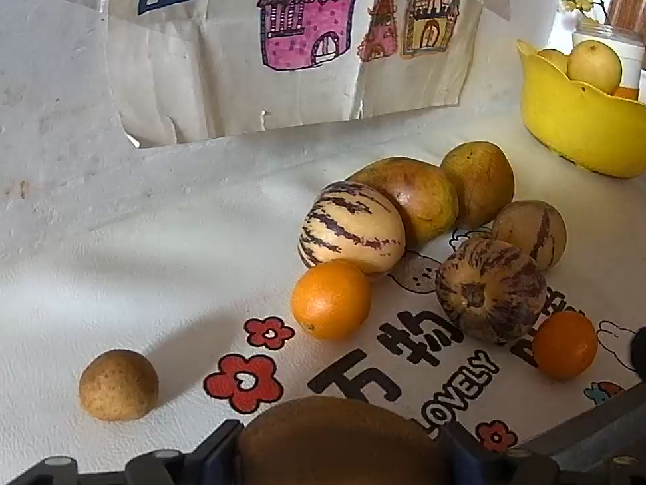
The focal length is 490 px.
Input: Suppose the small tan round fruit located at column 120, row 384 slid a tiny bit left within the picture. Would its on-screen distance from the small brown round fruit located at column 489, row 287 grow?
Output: yes
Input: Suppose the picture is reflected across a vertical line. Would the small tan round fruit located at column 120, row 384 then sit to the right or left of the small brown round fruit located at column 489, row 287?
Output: right
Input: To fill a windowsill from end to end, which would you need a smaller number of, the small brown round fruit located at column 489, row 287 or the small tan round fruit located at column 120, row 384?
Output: the small brown round fruit
